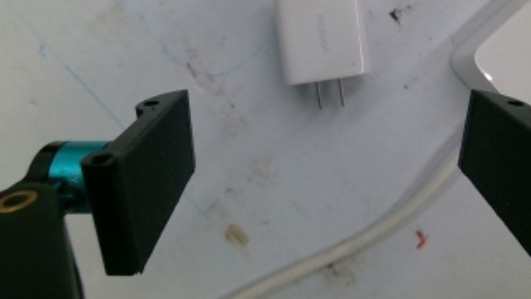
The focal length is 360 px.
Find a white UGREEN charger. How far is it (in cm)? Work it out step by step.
Pixel: (317, 14)
Edges: (280, 54), (365, 41)
Size in pixels = sqrt((365 - 280)**2 + (54 - 41)**2) = 86 px
True size ~ 4.5 cm
Distance from the camera = focal length * true size / size in pixels = 360 * 4.5 / 86 = 18.8 cm
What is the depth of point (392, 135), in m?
0.215
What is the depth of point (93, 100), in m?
0.220
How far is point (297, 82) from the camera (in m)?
0.189
